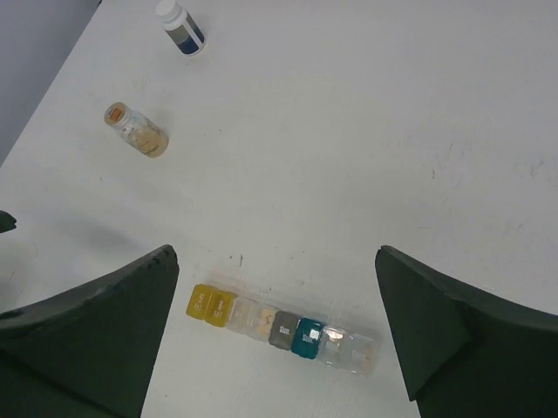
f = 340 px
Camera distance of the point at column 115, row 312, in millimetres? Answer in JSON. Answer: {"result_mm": 93}
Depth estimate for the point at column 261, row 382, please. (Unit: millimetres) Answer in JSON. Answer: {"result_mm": 392}
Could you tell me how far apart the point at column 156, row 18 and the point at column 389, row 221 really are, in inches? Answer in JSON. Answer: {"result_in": 25.1}
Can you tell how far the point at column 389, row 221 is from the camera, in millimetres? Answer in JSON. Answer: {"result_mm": 404}
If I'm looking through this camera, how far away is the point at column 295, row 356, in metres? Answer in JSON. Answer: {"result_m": 0.389}
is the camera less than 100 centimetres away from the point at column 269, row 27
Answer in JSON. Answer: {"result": true}
